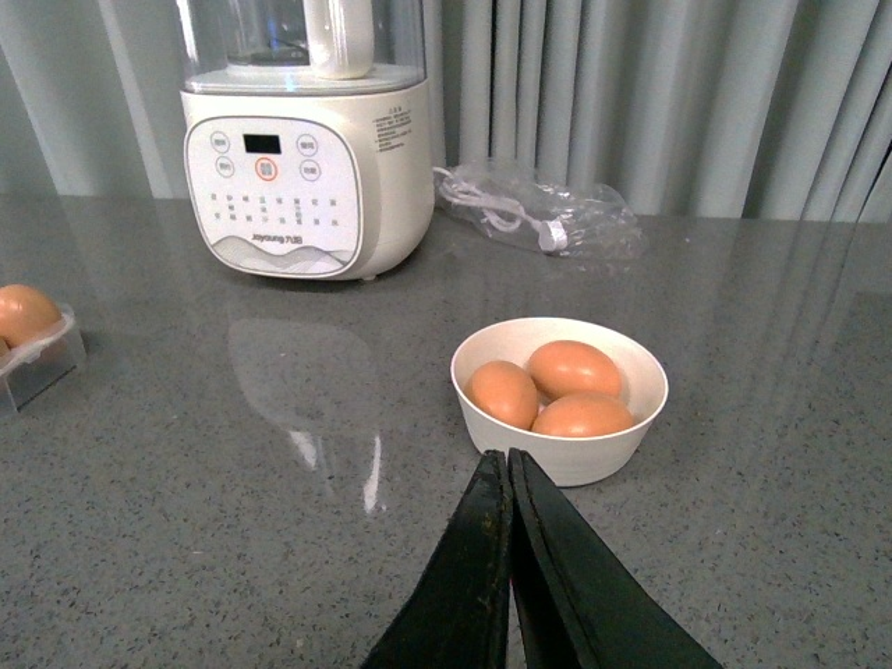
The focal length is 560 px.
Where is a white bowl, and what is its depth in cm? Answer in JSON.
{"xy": [583, 460], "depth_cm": 27.4}
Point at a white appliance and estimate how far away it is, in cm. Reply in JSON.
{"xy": [308, 142], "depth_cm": 41.9}
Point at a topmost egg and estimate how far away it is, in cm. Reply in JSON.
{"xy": [565, 365], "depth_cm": 33.0}
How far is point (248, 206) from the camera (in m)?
0.453
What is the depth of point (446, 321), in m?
0.456
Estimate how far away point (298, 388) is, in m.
0.376
